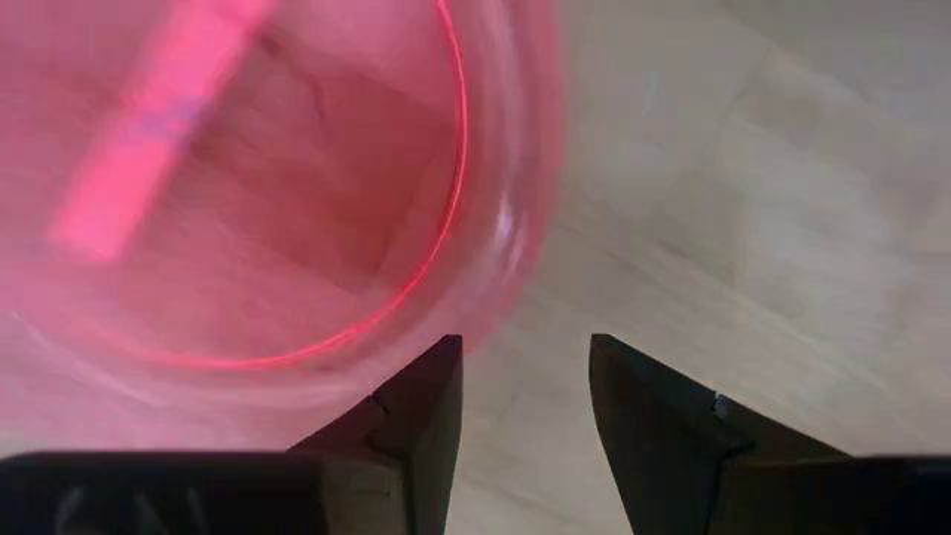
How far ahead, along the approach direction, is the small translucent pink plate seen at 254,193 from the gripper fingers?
0.014 m
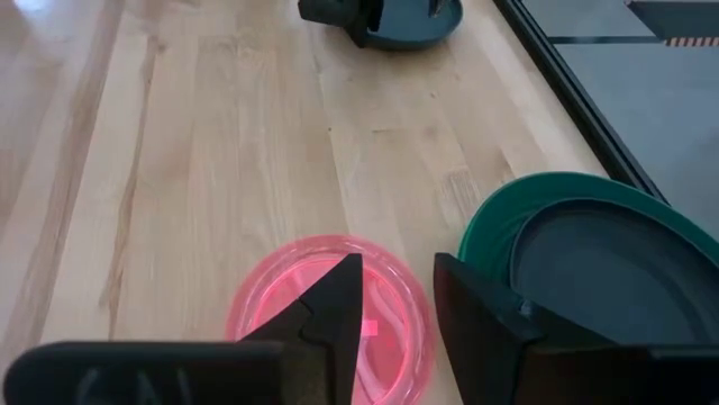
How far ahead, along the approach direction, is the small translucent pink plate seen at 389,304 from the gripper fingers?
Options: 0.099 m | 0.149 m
0.149 m
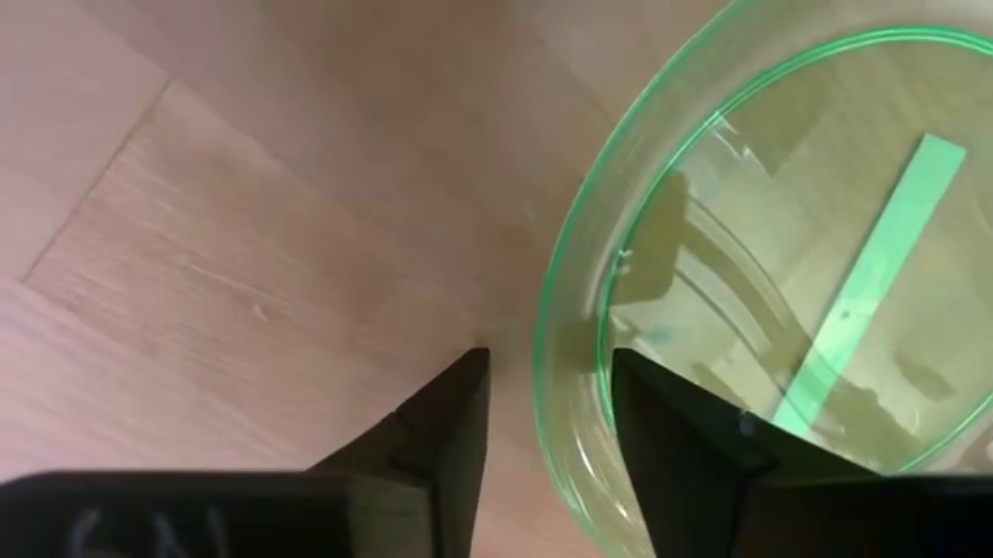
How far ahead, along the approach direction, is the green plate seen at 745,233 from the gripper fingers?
0.010 m
